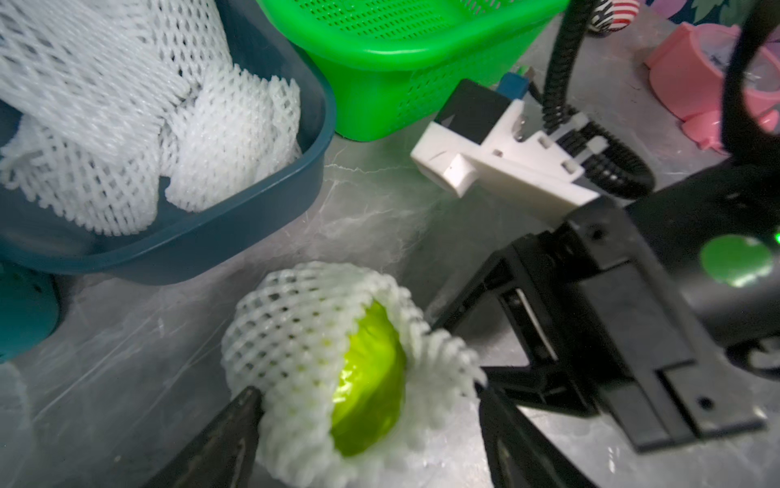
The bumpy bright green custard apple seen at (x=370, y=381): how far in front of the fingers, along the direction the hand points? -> 0.5 centimeters.
